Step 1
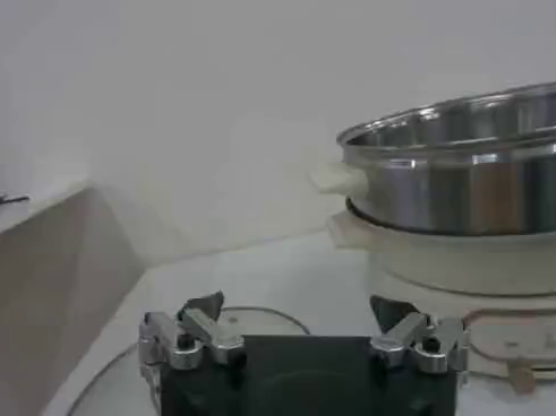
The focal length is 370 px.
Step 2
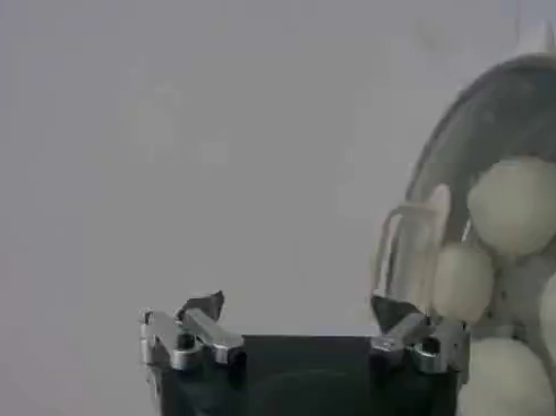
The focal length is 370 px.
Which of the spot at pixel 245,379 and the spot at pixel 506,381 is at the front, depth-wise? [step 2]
spot at pixel 245,379

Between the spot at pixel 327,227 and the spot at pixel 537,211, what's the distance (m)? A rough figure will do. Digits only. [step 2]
0.34

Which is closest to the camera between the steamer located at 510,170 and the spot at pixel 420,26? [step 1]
steamer located at 510,170

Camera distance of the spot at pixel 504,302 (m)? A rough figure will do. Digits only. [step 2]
0.31

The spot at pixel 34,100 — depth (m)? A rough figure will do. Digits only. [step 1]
0.69

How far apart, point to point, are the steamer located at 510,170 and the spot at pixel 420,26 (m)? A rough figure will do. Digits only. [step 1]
0.49

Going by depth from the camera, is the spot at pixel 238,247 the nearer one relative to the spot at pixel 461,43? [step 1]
nope

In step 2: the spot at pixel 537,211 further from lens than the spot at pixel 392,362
yep

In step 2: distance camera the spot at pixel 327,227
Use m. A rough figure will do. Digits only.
0.59

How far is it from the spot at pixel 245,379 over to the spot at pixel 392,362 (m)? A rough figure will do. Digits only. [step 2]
0.05

